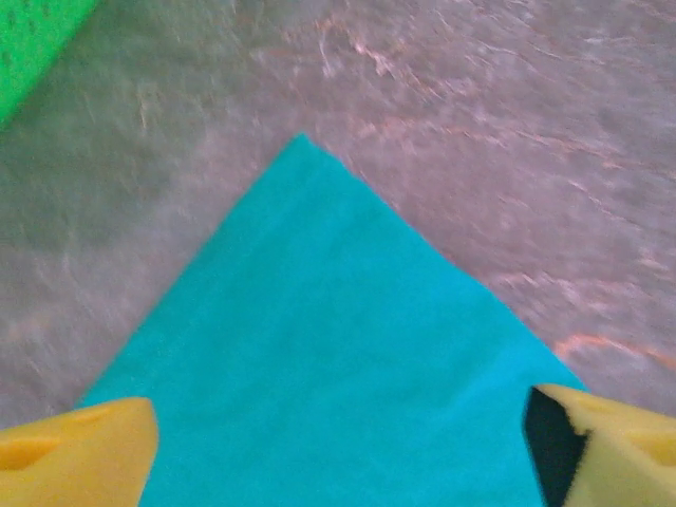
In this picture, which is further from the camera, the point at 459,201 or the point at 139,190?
the point at 459,201

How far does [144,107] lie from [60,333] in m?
0.102

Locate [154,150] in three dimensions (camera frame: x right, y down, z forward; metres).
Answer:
(-0.077, -0.045, 0.179)

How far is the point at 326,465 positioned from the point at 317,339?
55mm

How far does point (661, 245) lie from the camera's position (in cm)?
21.3

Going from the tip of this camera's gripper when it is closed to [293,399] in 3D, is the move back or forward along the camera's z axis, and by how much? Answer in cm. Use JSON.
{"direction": "forward", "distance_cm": 8.8}

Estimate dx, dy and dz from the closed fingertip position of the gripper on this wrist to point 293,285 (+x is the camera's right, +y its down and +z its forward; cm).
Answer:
(-1.9, -2.1, 9.0)

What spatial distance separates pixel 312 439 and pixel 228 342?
0.185ft

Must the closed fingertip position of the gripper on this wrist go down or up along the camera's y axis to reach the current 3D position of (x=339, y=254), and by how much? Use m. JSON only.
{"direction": "up", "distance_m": 0.035}

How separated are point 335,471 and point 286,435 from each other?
27mm

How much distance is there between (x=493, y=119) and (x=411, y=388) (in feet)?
0.442

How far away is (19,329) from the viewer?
168 millimetres

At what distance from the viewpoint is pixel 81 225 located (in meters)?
0.174

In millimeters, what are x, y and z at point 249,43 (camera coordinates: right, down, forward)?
(-38, -96, 187)

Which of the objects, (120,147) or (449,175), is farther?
(449,175)

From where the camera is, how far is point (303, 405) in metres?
0.182

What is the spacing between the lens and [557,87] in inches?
8.20

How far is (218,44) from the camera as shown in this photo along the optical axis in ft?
0.607

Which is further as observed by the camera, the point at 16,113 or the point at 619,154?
the point at 619,154

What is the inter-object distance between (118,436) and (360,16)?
0.195m

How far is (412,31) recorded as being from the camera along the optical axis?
199mm

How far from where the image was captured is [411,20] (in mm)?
199

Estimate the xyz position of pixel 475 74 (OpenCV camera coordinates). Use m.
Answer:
(0.070, -0.088, 0.202)

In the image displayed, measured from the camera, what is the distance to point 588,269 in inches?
8.11

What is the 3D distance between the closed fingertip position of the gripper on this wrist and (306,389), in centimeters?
9.3
